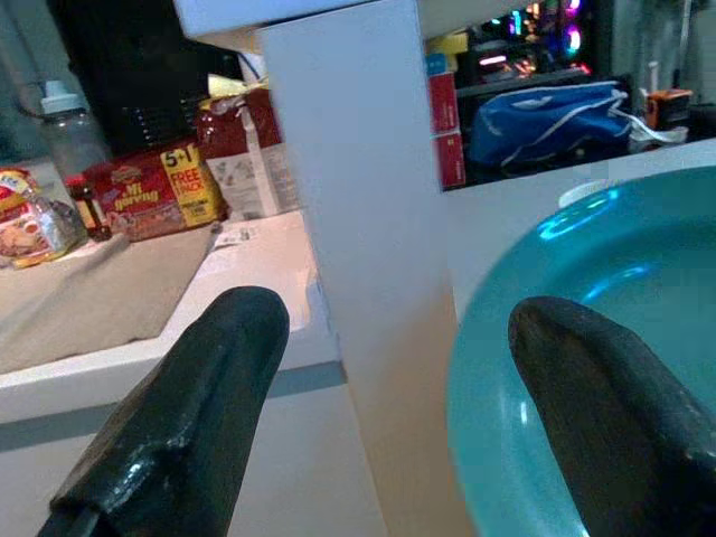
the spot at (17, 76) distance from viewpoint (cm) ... 68.0
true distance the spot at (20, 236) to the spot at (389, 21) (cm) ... 64.2
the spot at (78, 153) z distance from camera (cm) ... 72.6
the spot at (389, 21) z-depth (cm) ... 25.2
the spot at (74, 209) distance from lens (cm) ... 71.6
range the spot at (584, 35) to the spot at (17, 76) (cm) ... 126.7
